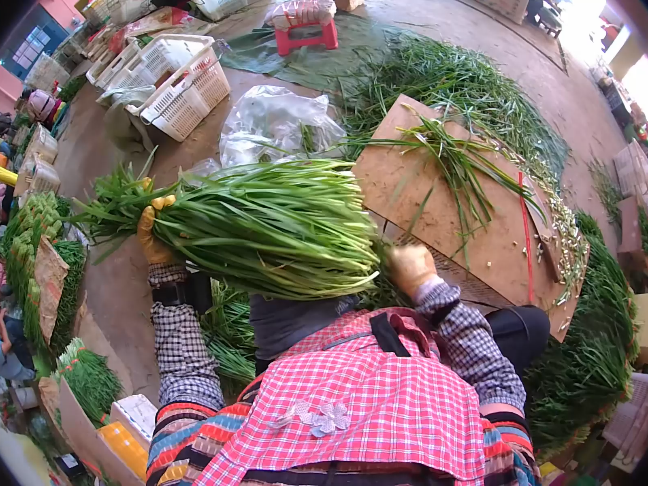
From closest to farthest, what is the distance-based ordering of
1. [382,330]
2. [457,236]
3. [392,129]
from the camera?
[382,330] < [457,236] < [392,129]

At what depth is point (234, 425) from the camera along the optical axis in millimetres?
183

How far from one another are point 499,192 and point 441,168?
17.5 centimetres

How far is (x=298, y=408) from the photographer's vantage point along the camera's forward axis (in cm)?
18.8

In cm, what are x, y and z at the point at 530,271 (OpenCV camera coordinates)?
(51.9, 6.6, 46.3)

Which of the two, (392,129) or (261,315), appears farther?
(392,129)

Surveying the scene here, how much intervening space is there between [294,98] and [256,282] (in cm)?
84.1

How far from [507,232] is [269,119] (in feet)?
3.42

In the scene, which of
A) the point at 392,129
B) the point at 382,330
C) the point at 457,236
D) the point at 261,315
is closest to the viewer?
the point at 382,330

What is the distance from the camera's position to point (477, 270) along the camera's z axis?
47.6cm

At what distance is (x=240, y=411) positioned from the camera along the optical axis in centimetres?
19.6

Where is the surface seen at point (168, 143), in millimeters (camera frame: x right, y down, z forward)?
(-814, -536, 1050)

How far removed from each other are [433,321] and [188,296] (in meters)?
0.42

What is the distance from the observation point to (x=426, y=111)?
1.765ft

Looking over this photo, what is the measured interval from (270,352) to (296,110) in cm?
90.5

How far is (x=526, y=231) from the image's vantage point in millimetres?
482

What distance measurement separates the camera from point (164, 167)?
1045 mm

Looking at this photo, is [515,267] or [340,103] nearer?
[515,267]

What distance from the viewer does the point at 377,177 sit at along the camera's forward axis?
519 millimetres

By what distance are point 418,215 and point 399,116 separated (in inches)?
10.30

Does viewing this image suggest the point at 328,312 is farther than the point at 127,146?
No

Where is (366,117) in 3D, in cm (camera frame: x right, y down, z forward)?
(18.8, -55.2, 97.9)

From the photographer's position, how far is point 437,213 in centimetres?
49.7
